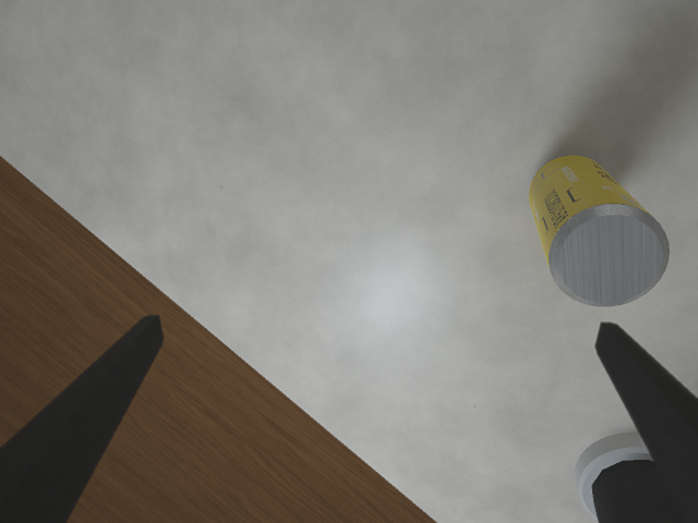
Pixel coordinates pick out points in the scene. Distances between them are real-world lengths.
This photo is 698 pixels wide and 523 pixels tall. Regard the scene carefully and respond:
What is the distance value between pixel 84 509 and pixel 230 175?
1931 millimetres

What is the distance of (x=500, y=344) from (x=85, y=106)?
39.4cm

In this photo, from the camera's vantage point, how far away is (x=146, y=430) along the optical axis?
1.640 m

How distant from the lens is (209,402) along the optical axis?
153.2 cm

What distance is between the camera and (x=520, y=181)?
0.371m

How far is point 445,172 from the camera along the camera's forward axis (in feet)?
1.252

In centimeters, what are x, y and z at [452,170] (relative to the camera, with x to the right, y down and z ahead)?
(7.5, -6.7, 38.0)

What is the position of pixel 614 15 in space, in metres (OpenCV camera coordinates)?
(0.165, -0.153, 0.322)

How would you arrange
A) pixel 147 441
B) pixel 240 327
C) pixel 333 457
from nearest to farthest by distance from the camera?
pixel 240 327 < pixel 333 457 < pixel 147 441

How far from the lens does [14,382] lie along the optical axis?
170.3 centimetres

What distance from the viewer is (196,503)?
171.1 cm

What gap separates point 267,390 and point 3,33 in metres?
1.178

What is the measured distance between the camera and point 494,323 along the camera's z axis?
41.6cm

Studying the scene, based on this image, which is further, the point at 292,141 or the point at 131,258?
the point at 131,258

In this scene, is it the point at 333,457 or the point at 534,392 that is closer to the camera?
the point at 534,392

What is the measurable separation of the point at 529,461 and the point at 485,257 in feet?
0.642

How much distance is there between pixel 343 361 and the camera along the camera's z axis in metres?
0.464
